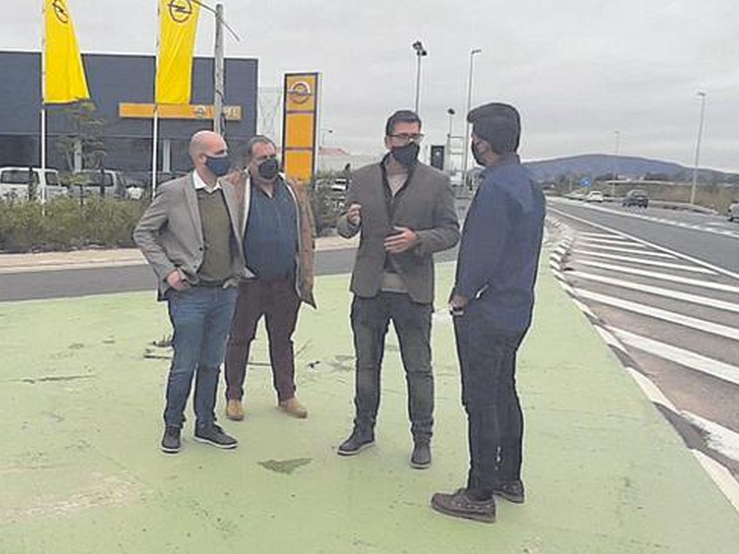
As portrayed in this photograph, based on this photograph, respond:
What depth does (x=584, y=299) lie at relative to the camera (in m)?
10.2

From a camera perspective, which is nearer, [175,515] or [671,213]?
[175,515]

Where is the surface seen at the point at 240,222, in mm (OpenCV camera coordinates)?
(-681, -281, 3901)

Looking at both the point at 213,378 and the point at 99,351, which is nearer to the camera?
the point at 213,378

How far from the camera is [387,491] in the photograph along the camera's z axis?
11.9 ft

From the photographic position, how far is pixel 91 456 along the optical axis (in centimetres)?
367

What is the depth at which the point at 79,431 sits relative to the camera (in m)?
3.99

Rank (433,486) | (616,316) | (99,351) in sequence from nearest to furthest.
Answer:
(433,486) → (99,351) → (616,316)

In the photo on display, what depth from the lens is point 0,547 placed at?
2.73 m

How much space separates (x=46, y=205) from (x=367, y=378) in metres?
12.4

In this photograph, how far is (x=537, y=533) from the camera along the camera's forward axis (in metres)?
3.36

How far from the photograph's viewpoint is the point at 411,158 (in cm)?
394

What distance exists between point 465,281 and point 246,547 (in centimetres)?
137

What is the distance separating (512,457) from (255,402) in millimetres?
1791

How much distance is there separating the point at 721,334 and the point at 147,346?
5.67 metres

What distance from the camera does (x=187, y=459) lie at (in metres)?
3.76

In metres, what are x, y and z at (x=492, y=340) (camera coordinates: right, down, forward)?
(0.46, 0.26, 3.27)

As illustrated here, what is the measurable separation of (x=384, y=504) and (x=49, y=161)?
32.9 metres

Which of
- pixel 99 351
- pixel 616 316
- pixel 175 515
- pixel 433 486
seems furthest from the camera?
pixel 616 316

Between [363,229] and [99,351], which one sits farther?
[99,351]

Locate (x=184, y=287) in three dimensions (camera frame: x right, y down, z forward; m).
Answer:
(-0.90, 0.05, 3.60)

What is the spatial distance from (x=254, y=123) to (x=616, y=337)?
29609 mm

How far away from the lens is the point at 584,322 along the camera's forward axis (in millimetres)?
8385
